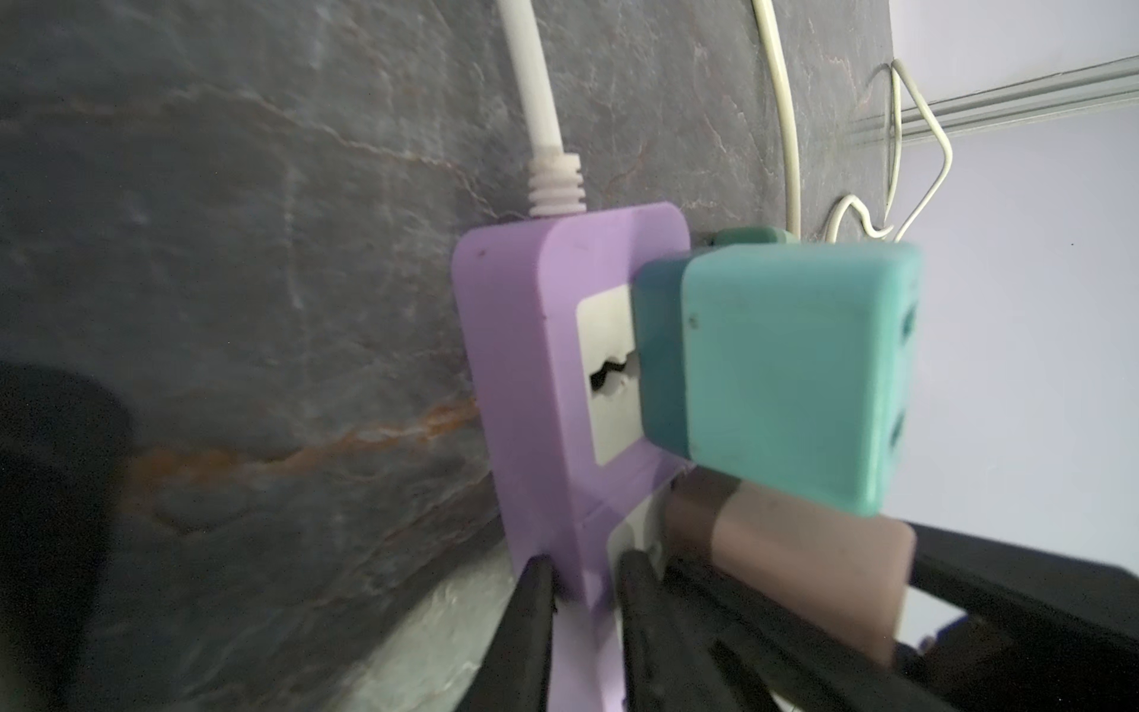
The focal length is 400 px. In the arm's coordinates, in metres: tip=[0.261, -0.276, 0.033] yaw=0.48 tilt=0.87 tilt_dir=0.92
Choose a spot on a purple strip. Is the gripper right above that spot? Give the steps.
Purple strip: pixel (524, 369)
Spot straight below the gripper: (573, 581)
Offset right in the picture ≈ -0.013 m
Offset up in the picture ≈ 0.049 m
Picture right, in the arm's axes = (cos(yaw), sin(yaw)) = (cos(0.48), sin(0.48)) = (0.887, 0.462)
Picture up, in the arm's axes = (-sin(yaw), cos(yaw)) = (-0.462, 0.887)
Move = offset right * picture right + offset up * picture up = -0.013 * (0.887, 0.462) + 0.049 * (-0.462, 0.887) = (-0.034, 0.037) m
New position = tip + move = (0.261, -0.276) + (-0.034, 0.037) = (0.227, -0.239) m
Length of the move = sqrt((-0.034)^2 + 0.037^2) = 0.050 m
Lined up (within 0.02 m)? 0.050 >= 0.02, so no
